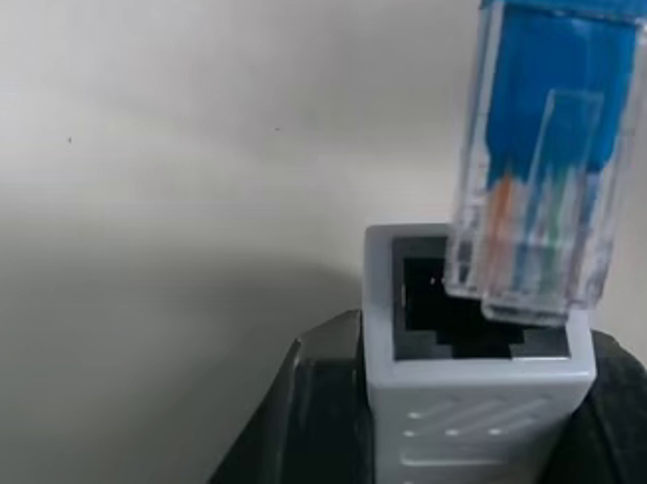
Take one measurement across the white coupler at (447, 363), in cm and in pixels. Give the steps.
True size ≈ 2.1 cm
Edges: (365, 363), (594, 363)
Apparent size = 594 − 365 = 229 px
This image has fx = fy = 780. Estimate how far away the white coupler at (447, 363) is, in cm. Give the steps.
Distance = focal length × true size / apparent size = 780 × 2.1 / 229 = 7.2 cm
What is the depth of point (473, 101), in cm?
6.5
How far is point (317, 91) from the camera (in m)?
0.13
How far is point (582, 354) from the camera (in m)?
0.07
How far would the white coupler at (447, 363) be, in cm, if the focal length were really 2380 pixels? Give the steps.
Distance = focal length × true size / apparent size = 2380 × 2.1 / 229 = 21.8 cm
